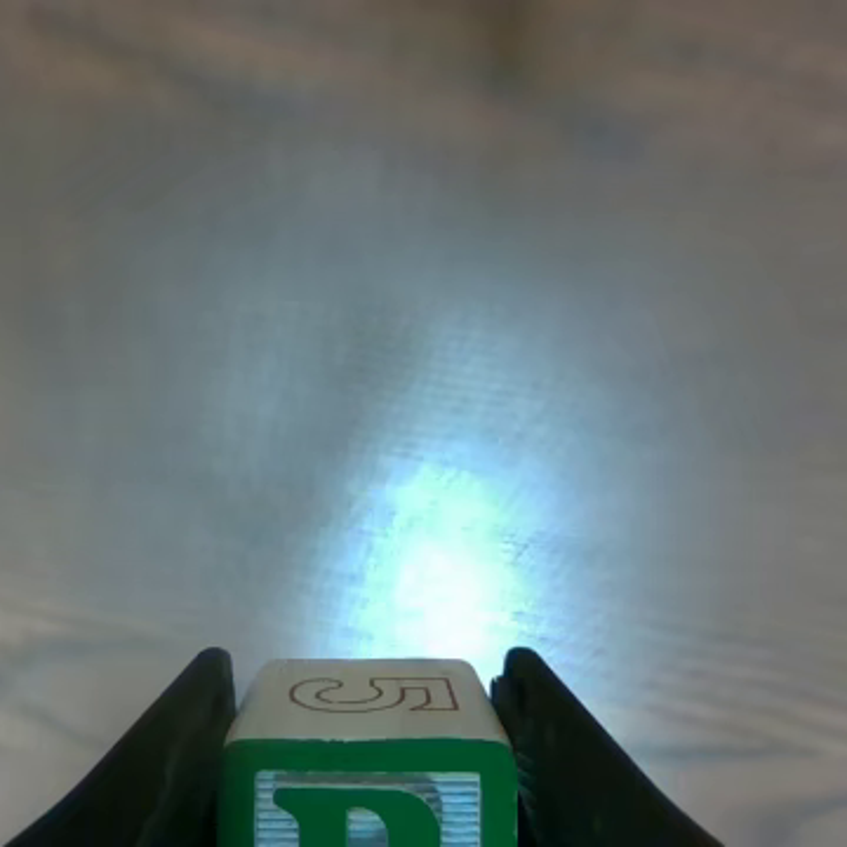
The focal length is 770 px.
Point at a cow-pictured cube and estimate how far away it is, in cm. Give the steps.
Position in the image: (365, 754)
Edges: (224, 752), (509, 752)
Size in the image = 509 - 224 = 285 px
True size ~ 2.7 cm
Depth = focal length * true size / size in the image = 770 * 2.7 / 285 = 7.3 cm
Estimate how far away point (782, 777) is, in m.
0.261
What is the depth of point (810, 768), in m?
0.258
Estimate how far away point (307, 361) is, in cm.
21.5
